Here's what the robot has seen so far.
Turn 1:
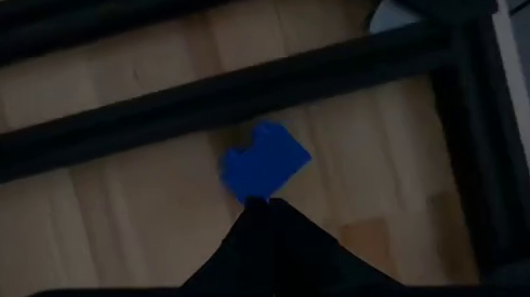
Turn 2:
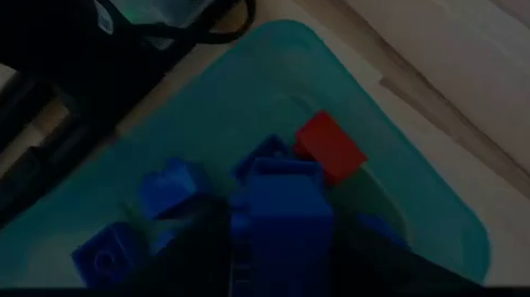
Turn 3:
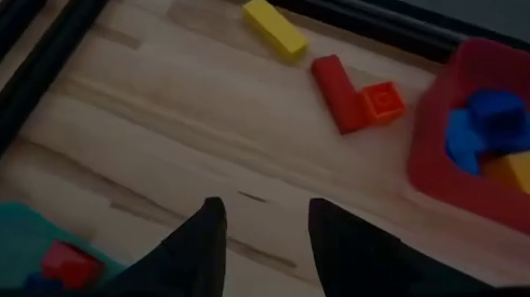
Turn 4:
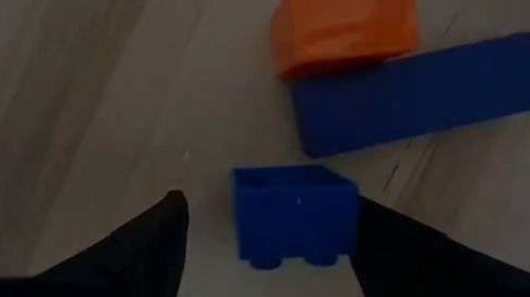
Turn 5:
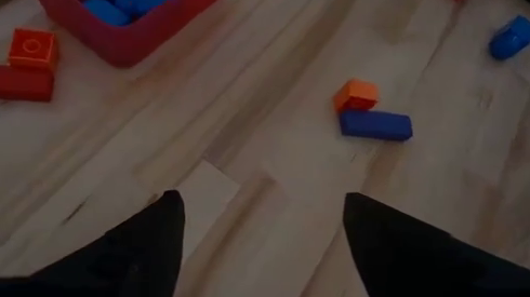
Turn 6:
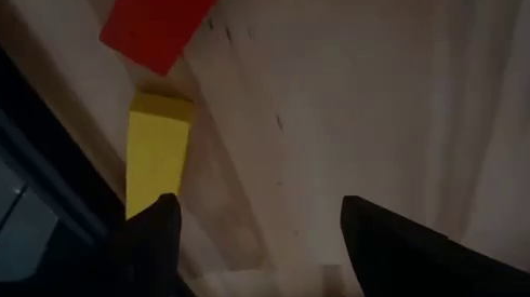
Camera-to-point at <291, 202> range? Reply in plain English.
It's 18.6 cm away.
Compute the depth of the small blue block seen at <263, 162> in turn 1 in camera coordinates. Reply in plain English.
About 13.8 cm from the camera.
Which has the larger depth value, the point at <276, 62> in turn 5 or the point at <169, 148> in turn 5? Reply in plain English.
I think the point at <276, 62> in turn 5.
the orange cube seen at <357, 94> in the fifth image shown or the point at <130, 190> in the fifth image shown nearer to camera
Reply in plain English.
I'd say the point at <130, 190> in the fifth image shown.
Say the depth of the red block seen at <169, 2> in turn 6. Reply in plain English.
It's roughly 10.0 cm from the lens.
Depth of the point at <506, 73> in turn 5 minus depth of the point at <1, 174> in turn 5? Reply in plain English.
23.6 cm farther.
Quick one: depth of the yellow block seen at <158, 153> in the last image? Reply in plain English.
The yellow block seen at <158, 153> in the last image sits about 14.2 cm away.
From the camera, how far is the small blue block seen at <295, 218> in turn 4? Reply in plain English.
Close to 8.8 cm.
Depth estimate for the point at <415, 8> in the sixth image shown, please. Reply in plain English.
The depth is 11.9 cm.
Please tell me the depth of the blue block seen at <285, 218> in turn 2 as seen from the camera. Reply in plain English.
7.9 cm.
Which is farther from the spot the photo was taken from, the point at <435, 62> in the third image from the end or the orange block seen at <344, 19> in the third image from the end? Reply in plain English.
The point at <435, 62> in the third image from the end is farther.
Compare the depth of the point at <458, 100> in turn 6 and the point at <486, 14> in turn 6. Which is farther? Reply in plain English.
The more distant is the point at <458, 100> in turn 6.
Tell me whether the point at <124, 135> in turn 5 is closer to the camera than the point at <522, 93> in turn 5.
yes
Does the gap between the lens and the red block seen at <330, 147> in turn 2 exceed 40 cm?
no
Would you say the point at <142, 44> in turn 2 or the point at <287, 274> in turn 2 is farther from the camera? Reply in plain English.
The point at <142, 44> in turn 2, by depth.
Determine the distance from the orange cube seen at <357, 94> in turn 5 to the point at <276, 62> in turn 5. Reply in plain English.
My estimate is 9.1 cm.
